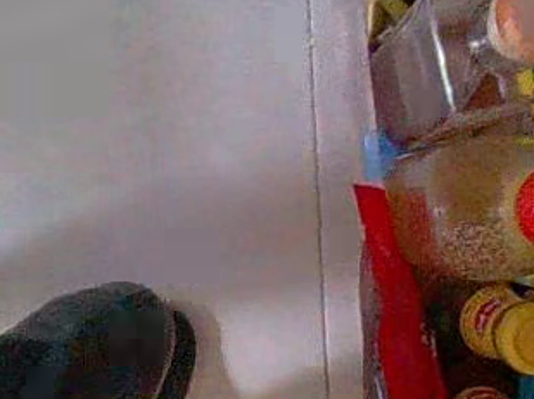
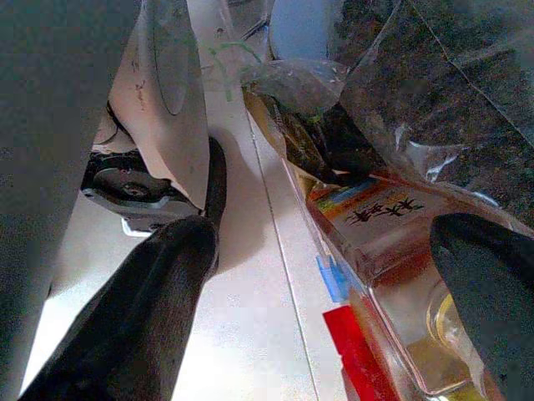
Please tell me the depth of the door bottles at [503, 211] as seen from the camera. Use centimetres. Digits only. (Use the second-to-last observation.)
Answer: 31.8
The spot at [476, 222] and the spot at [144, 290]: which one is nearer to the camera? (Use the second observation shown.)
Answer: spot at [144, 290]
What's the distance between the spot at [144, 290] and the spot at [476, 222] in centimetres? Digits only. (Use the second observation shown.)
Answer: 8.2
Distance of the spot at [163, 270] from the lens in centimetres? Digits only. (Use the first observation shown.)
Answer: 66.0
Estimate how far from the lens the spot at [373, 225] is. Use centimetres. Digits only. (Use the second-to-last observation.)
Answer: 38.1
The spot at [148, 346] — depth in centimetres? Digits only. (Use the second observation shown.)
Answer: 6.2
